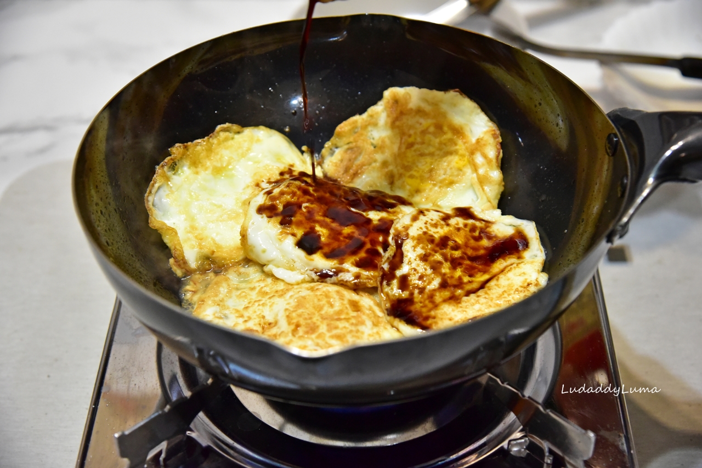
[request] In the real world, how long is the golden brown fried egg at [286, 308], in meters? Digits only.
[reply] 0.108
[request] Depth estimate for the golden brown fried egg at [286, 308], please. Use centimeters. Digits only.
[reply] 32.3
